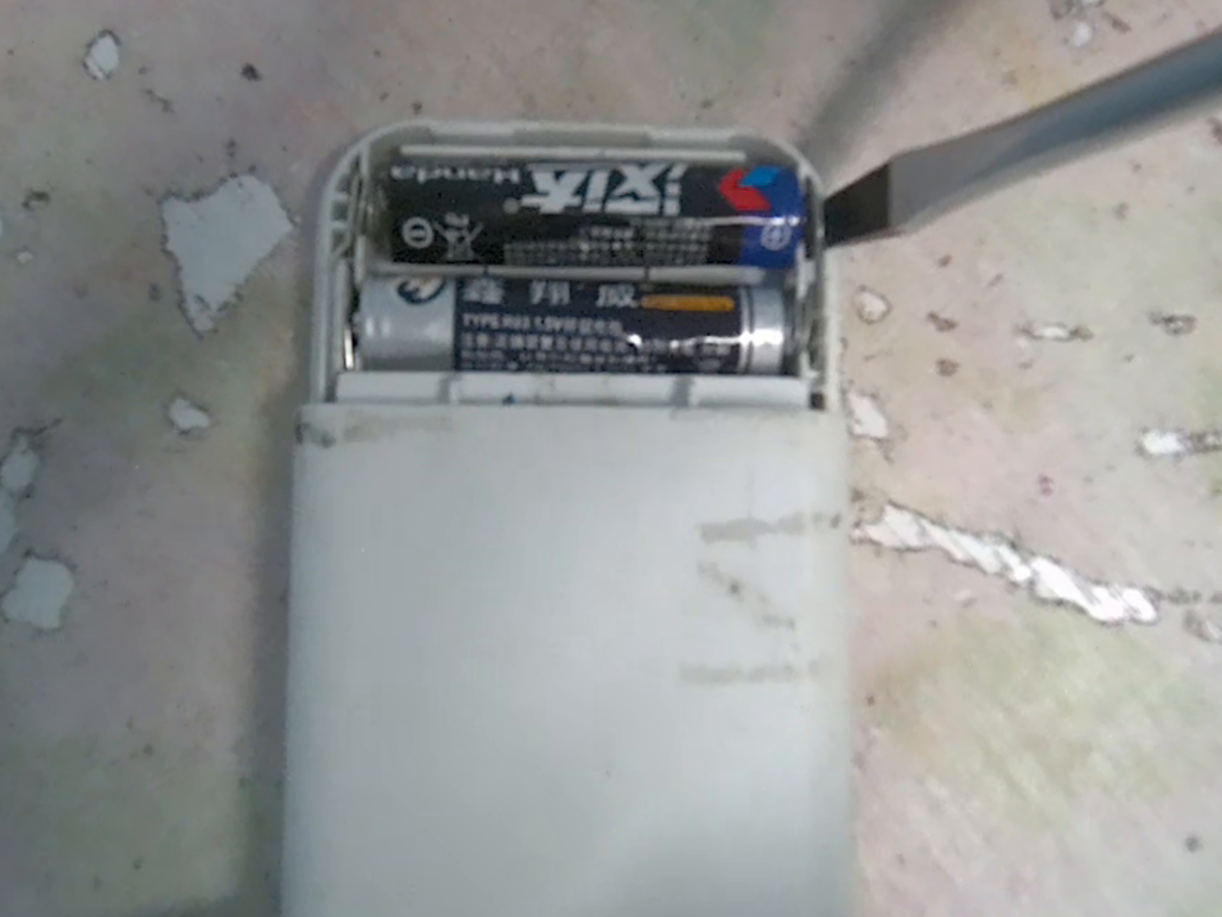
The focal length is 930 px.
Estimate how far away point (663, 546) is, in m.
0.087
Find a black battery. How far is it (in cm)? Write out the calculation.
Location: (532, 215)
Endpoints: (383, 212), (805, 215)
Size in pixels = √((805 - 383)² + (215 - 212)²) = 422 px
Physical size ≈ 4.3 cm
Distance from the camera = focal length × physical size / size in pixels = 930 × 4.3 / 422 = 9.5 cm
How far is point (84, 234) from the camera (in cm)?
10.7
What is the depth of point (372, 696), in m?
0.086
